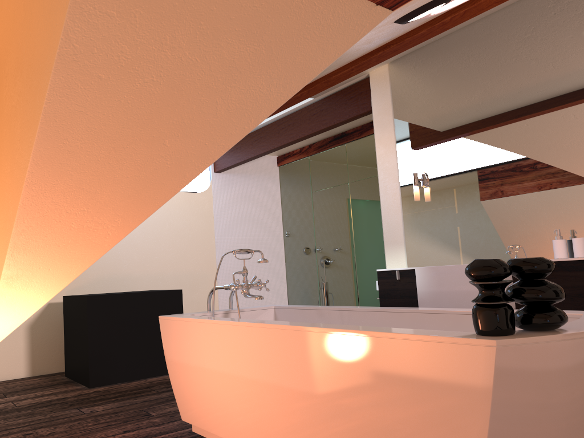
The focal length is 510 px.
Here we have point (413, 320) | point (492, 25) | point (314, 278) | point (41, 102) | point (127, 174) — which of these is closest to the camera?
point (41, 102)

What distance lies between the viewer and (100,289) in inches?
213

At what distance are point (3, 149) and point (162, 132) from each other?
2.20 ft

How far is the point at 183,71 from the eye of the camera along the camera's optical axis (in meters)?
1.32

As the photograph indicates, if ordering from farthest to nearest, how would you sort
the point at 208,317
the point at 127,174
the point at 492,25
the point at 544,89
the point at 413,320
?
the point at 492,25 → the point at 544,89 → the point at 208,317 → the point at 413,320 → the point at 127,174

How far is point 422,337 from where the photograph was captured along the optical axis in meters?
1.44

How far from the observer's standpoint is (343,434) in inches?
68.2

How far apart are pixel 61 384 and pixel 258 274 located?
2.84 metres

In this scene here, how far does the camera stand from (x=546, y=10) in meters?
3.13

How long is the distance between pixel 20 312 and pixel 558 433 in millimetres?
1933

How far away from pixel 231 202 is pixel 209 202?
0.31 meters

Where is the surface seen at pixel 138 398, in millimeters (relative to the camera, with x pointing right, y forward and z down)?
(-1134, 3743, 1183)

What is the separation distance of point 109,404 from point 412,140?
2.98 m

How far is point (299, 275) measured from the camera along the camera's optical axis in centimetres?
671

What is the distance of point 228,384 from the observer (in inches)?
91.0

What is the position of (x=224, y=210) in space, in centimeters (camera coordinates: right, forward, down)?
(-86, 645, -36)

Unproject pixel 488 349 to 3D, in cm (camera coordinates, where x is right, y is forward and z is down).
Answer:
(50, 128, 28)

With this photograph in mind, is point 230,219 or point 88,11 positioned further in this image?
point 230,219

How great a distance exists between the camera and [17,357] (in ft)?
16.0

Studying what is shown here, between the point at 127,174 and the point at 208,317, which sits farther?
the point at 208,317

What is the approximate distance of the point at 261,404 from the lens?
2.11 m

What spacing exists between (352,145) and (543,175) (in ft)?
9.92

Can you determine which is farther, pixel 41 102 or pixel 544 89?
pixel 544 89
